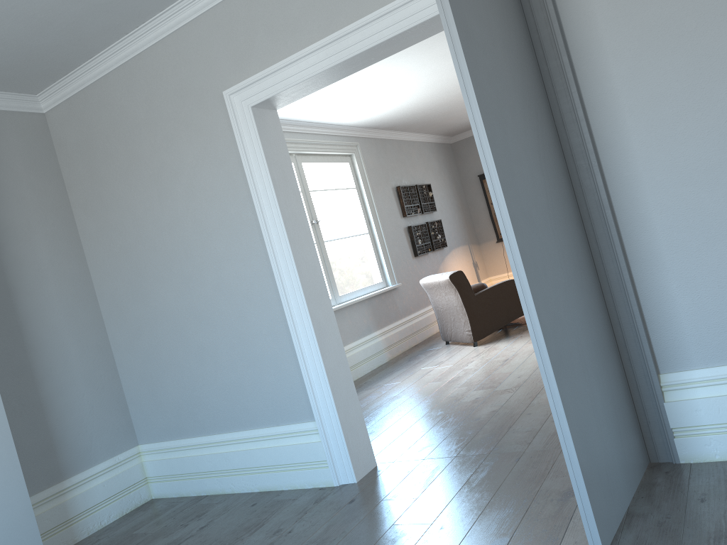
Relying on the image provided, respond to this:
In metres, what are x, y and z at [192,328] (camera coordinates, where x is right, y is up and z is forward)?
(-1.03, -0.37, 3.80)

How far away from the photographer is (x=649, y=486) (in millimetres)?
2378

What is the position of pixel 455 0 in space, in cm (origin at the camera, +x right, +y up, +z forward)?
(30, 87, 204)

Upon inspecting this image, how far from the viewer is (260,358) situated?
3.56 m

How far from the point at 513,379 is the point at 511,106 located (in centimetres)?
281

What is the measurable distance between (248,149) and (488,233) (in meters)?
7.42

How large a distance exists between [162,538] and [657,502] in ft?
7.97

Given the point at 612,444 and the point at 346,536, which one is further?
the point at 346,536

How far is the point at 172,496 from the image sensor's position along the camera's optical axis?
4038mm

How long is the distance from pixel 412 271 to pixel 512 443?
16.2 feet

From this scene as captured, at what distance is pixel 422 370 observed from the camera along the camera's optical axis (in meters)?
5.90

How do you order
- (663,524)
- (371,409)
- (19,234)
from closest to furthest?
1. (663,524)
2. (19,234)
3. (371,409)

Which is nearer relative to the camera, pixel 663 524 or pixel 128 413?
pixel 663 524

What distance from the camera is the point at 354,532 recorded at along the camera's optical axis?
2.71m

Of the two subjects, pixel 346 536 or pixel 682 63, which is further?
pixel 346 536

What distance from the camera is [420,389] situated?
5.15 metres

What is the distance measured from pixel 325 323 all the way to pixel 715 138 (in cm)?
203

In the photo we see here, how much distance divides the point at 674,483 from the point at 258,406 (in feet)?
7.15

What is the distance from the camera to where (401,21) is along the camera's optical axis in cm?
284

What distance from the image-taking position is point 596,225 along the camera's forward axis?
2547 mm

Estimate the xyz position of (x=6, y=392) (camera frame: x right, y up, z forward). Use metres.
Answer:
(-2.02, -0.70, 3.57)

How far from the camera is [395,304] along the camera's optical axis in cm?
755

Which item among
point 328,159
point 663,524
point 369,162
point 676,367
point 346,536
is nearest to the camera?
point 663,524
